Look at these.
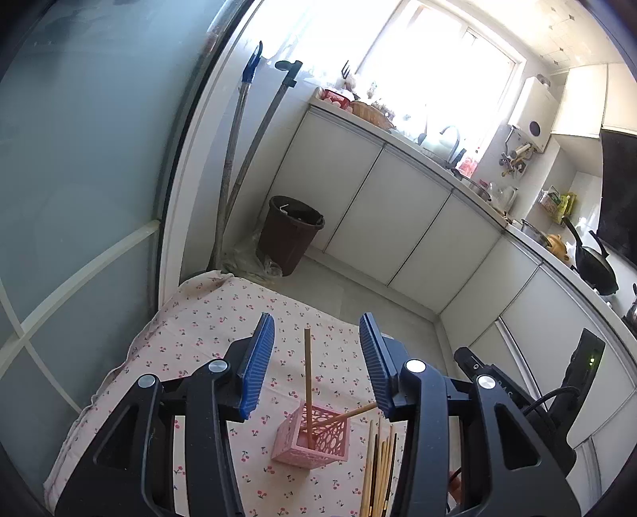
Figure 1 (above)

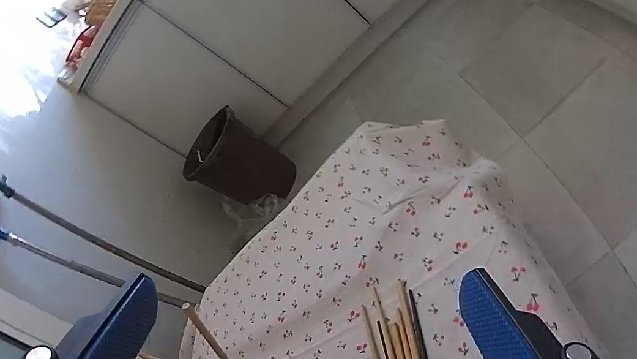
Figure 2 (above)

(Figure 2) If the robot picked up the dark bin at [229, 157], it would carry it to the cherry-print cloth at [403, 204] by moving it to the right in the frame.
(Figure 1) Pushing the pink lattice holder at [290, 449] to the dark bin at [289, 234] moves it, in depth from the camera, farther
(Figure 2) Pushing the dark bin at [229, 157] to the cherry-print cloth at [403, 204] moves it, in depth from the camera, closer
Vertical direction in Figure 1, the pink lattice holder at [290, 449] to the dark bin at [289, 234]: up.
